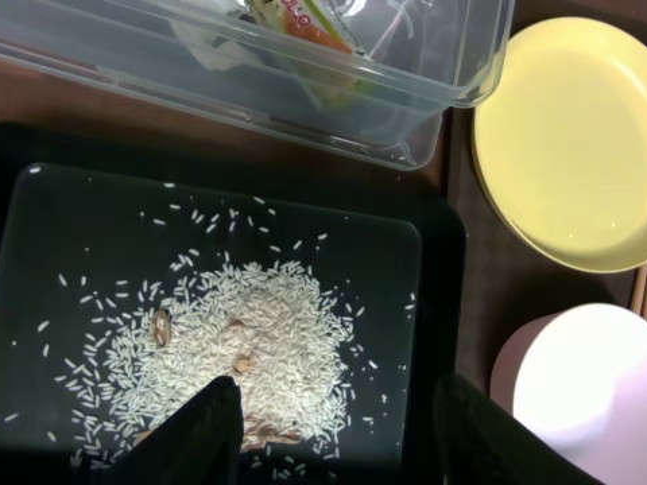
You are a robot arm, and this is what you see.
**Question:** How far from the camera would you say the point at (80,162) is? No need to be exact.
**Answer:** 25 cm

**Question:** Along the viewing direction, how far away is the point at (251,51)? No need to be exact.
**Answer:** 20 cm

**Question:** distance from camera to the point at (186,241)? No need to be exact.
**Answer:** 26 cm

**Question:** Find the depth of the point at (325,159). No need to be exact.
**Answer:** 29 cm

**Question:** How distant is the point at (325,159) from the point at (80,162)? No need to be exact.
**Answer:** 14 cm

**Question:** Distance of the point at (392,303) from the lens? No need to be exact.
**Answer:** 28 cm

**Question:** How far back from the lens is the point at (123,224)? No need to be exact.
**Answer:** 26 cm

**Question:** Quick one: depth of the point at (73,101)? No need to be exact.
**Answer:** 26 cm

